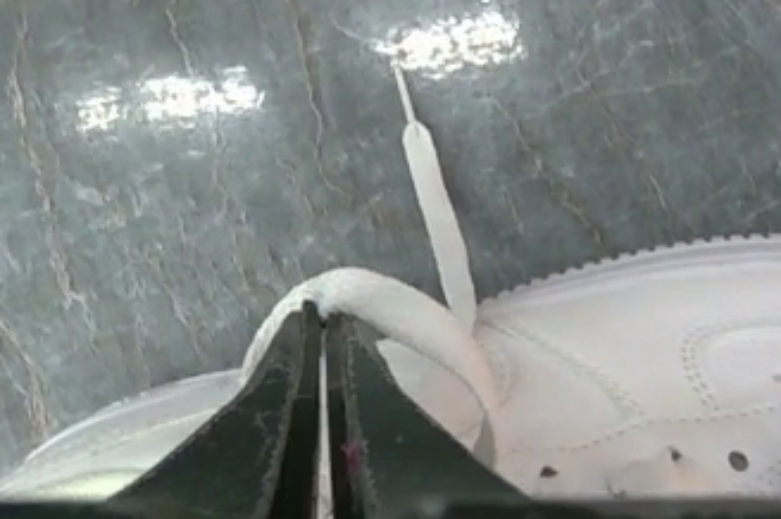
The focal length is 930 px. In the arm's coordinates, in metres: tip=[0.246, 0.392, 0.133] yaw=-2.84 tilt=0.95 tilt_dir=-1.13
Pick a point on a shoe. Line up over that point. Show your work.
Shoe: at (760, 365)
Where the gripper would land: (407, 307)
Gap right in the image ≈ 0.081 m
Gap up in the image ≈ -0.009 m
Image right, in the arm's axes = (cos(yaw), sin(yaw)) = (cos(-2.84), sin(-2.84)) = (-0.955, -0.297)
Image up, in the arm's axes = (-sin(yaw), cos(yaw)) = (0.297, -0.955)
Move = gap right * image right + gap up * image up = 0.081 * (-0.955, -0.297) + (-0.009) * (0.297, -0.955) = (-0.080, -0.015) m
Target = tip + move = (0.246, 0.392) + (-0.080, -0.015) = (0.166, 0.377) m
Distance to move = sqrt((-0.080)^2 + (-0.015)^2) = 0.081 m
Lined up already (within 0.02 m)? 0.081 >= 0.02, so no
